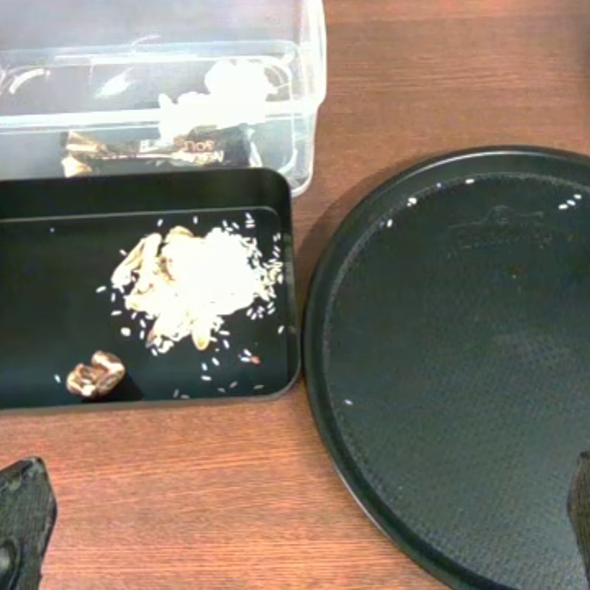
Q1. Tell me how much farther the gripper must advance to line up with the shallow black rectangular tray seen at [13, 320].
A1. 0.283m

Q2. teleop check: sideways distance from claw to the shallow black rectangular tray?
A2. left 0.230m

